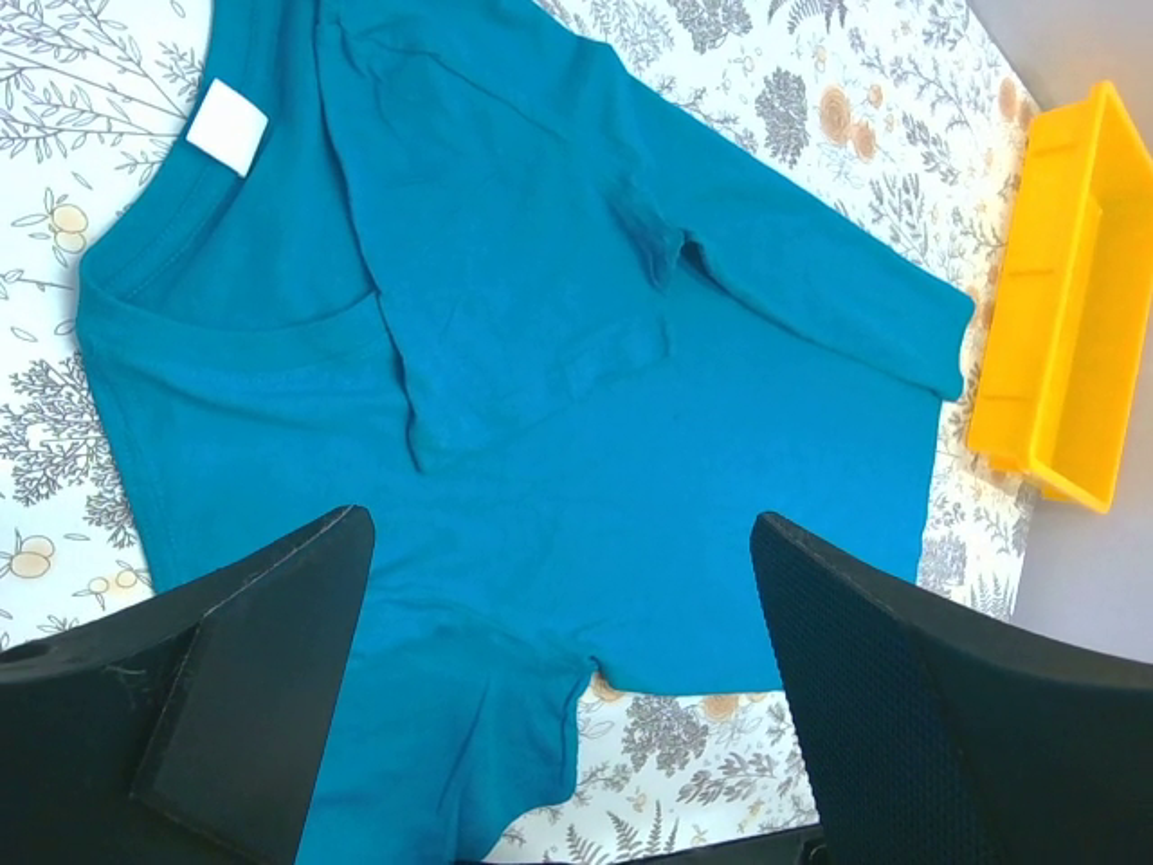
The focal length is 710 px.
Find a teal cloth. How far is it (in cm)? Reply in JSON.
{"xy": [498, 307], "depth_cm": 34.2}
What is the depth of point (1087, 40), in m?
0.639
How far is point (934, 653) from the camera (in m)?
0.076
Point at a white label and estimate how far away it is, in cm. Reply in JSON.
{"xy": [226, 130], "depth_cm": 26.2}
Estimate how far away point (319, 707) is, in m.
0.121
